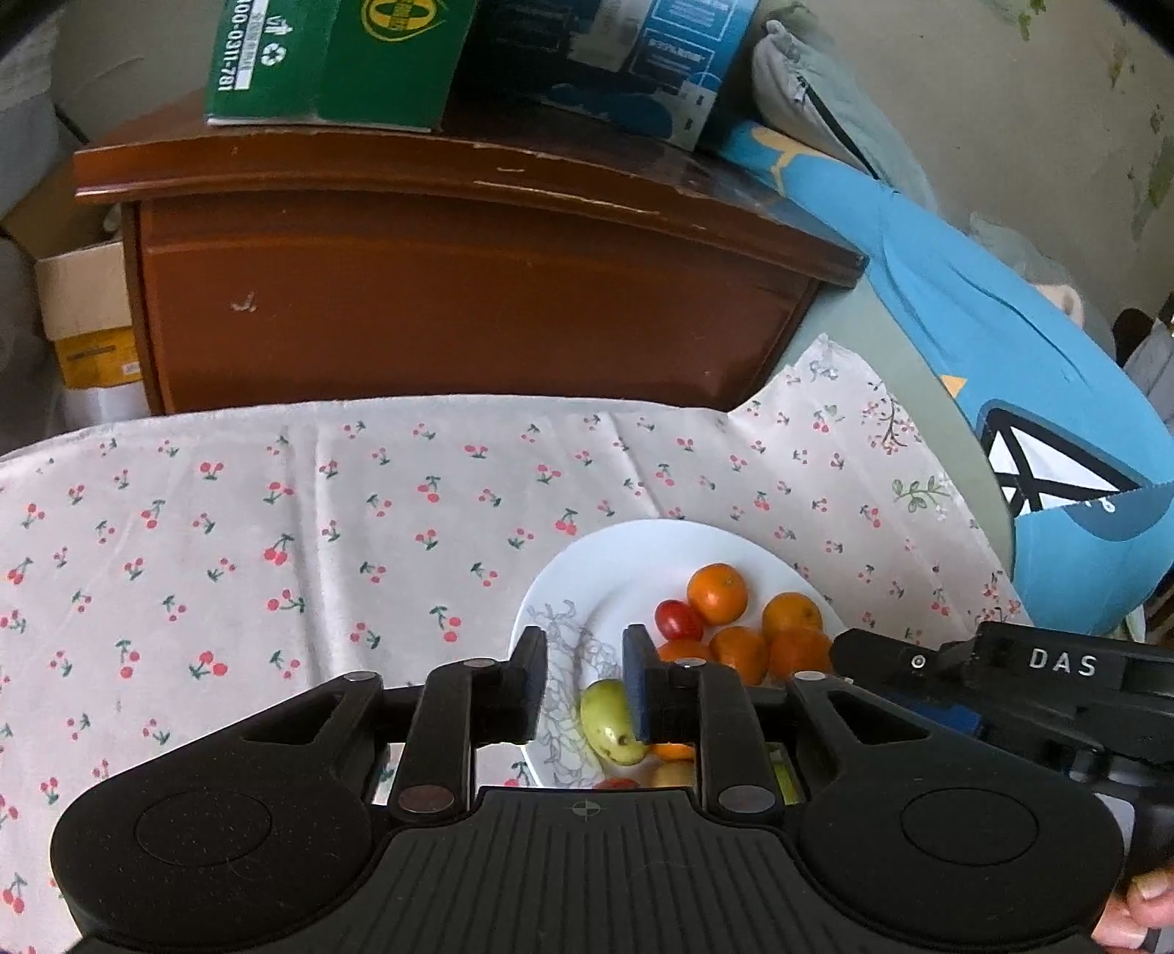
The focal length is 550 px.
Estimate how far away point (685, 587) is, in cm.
28.9
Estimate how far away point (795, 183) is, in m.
0.38
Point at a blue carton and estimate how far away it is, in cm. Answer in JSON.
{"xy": [646, 67], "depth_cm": 36.5}
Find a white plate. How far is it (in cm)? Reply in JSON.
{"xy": [609, 581], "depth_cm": 27.2}
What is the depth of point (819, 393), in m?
0.38
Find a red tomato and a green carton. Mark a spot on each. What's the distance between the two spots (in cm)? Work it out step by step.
Red tomato: pixel (679, 621), depth ≈ 25.5 cm
Green carton: pixel (409, 61), depth ≈ 16.4 cm
Offset in the image plane ≈ 26.9 cm
Depth offset = 25.5 − 16.4 = 9.1 cm
Distance = √(offset in the image plane² + depth offset²) = √(26.9² + 9.1²) = 28.4 cm
